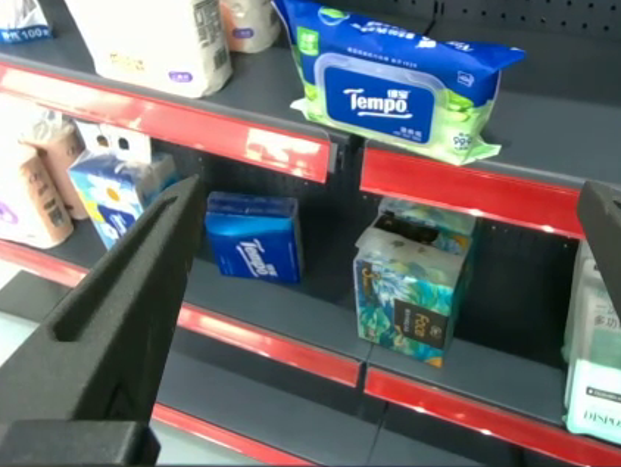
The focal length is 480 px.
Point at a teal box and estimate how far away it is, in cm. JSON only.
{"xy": [406, 273], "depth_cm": 55.2}
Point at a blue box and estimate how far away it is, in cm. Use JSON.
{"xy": [252, 226], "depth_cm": 66.6}
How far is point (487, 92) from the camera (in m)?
0.345
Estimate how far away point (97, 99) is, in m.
0.486
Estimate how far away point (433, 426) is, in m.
0.834
